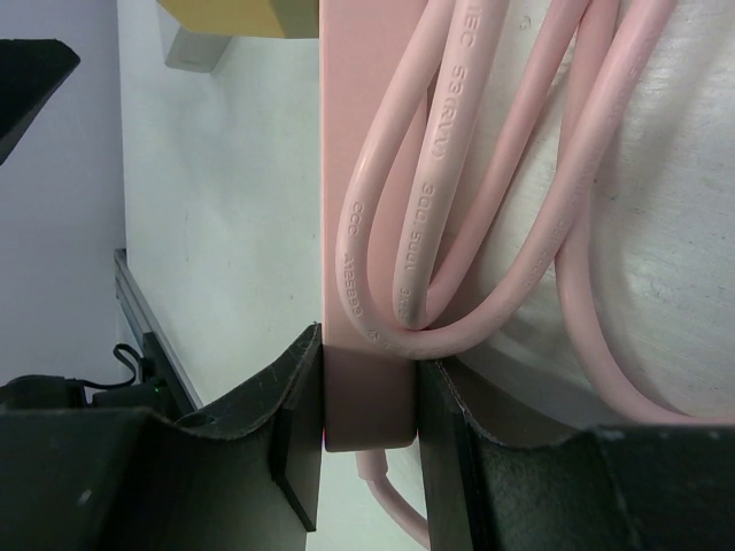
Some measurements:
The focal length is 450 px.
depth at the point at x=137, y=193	510 millimeters
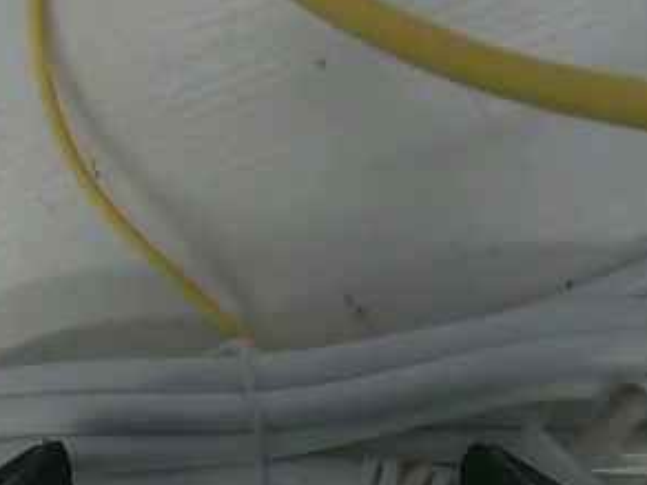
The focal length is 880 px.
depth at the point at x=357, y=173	173 millimeters
